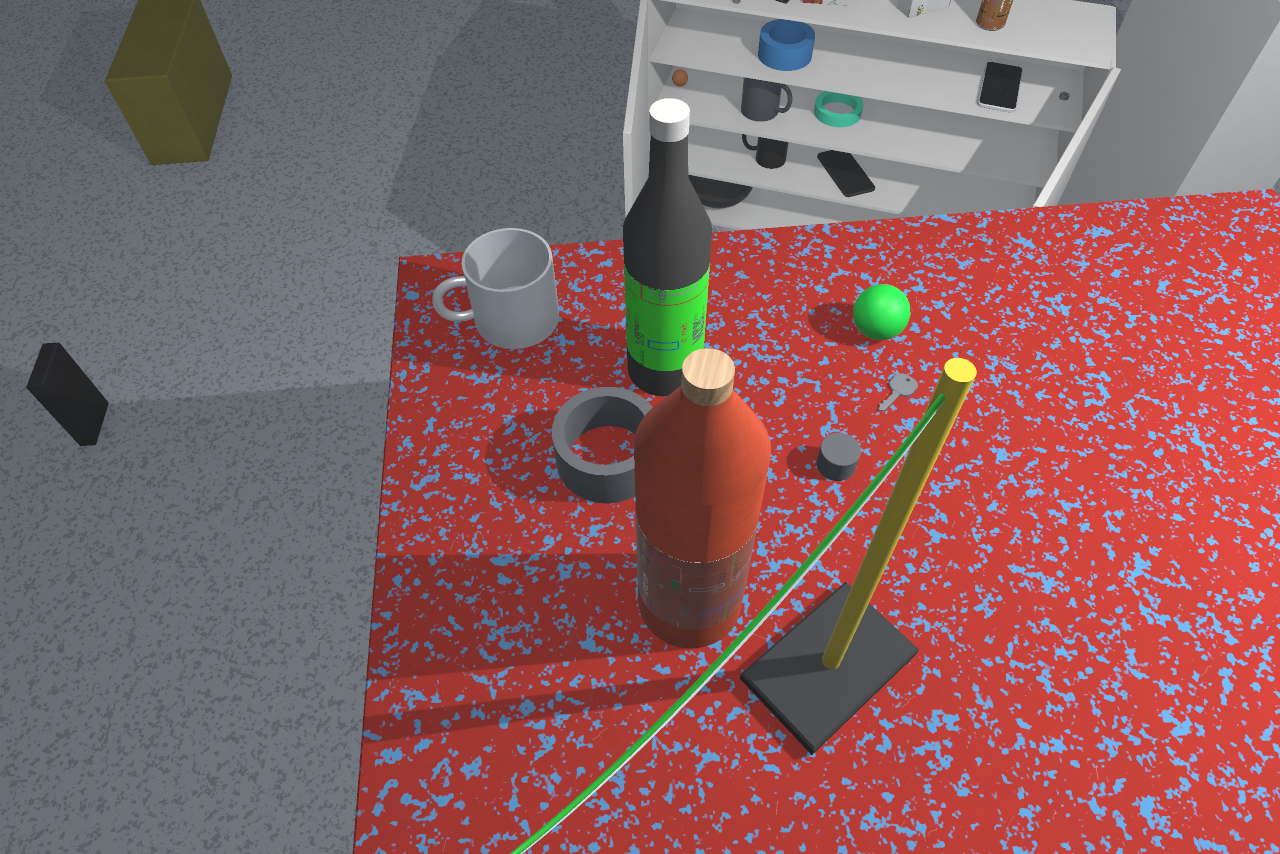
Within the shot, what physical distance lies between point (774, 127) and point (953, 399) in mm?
1653

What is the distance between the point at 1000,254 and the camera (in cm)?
100.1

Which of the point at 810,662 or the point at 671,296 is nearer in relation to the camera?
the point at 810,662

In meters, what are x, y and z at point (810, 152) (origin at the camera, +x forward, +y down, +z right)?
(2.103, -0.644, 0.400)

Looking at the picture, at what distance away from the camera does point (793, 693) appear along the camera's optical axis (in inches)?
27.60

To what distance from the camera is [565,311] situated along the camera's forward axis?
958 mm

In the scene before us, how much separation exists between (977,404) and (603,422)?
1.206 feet

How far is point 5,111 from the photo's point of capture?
269.0 centimetres

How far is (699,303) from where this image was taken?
2.628 feet

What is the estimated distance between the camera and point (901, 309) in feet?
2.917

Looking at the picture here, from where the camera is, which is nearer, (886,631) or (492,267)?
(886,631)

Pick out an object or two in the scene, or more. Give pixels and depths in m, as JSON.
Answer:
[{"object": "bottle", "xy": [665, 259], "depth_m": 0.739}]

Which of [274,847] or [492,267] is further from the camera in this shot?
[274,847]

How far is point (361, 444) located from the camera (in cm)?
197.3

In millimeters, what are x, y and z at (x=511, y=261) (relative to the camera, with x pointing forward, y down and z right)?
(945, -174, -135)

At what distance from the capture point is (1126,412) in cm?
87.3

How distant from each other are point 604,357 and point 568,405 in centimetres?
11.2

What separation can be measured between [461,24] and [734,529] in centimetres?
280.5
